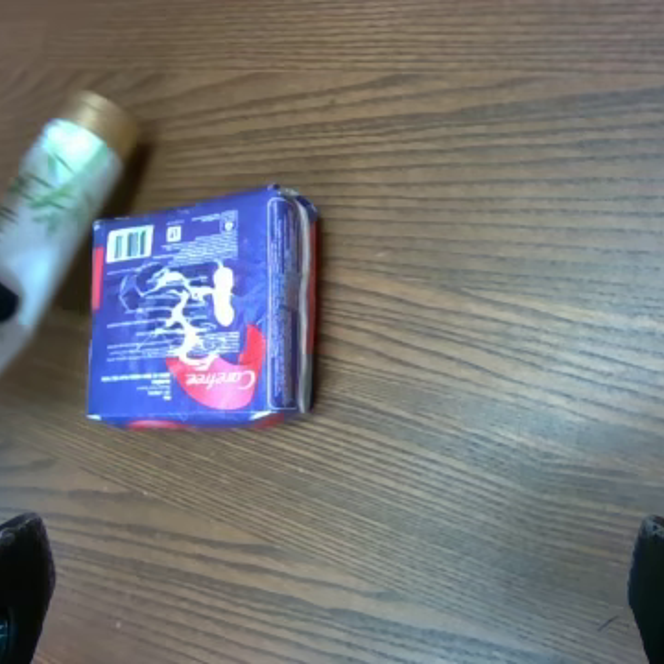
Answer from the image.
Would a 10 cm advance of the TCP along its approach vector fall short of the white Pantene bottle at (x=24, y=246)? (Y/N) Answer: Y
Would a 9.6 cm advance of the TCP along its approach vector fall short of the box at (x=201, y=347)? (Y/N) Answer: Y
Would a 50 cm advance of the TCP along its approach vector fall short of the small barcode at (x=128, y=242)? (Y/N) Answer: N
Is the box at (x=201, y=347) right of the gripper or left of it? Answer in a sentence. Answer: The side of the gripper that the box at (x=201, y=347) is on is the left.
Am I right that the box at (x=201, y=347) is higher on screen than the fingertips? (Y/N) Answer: Y.
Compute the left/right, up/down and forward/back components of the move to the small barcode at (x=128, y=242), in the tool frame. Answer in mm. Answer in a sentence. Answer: Measured from the fingertips in gripper coordinates, the small barcode at (x=128, y=242) lies 119 mm to the left, 24 mm down and 253 mm forward.
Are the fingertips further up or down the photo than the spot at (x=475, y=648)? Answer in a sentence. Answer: In the photo, the fingertips appear further up.
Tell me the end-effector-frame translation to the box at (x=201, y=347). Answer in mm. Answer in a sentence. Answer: The TCP reaches the box at (x=201, y=347) after a tool-frame translation of 71 mm to the left, 65 mm down and 202 mm forward.
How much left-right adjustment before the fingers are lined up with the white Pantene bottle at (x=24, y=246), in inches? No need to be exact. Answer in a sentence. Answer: Relative to the jaws, the side-to-side position of the white Pantene bottle at (x=24, y=246) is 7 in to the left.
